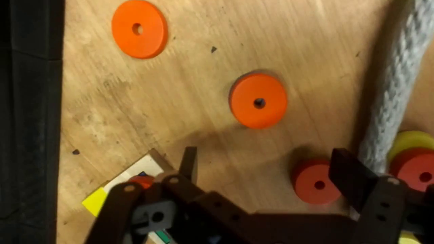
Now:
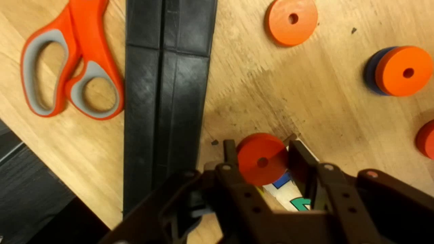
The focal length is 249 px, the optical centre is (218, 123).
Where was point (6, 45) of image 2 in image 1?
out of view
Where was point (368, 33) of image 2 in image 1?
[230, 54]
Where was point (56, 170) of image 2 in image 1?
out of view
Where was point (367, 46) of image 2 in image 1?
[229, 68]
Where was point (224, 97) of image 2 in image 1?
[81, 104]
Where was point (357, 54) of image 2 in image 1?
[219, 75]
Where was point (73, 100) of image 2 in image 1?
out of view
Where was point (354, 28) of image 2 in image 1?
[214, 47]
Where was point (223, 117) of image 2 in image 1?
[83, 126]
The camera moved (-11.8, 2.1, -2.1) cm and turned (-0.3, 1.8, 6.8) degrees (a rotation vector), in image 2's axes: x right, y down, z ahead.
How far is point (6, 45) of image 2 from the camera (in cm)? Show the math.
Match in image 1: out of view, so can't triangulate
Depth by eye: about 20.3 cm
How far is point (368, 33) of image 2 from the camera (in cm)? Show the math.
Match in image 1: (230, 54)
Lens distortion: small
Without the rotation = (230, 54) rotated by (0.3, -1.8, -6.8) degrees = (214, 52)
Shift in x = 214 - 368 = -154 px
Pixels from centre = 214 - 218 = -4 px
Depth = (focal length * move right - pixels from centre * move ahead) / shift = (249 * (-11.8) - (-4) * (-2.1)) / (-154) = (-2938.2 - 8.4) / (-154) = -2946.6 / (-154) = 19.1 cm
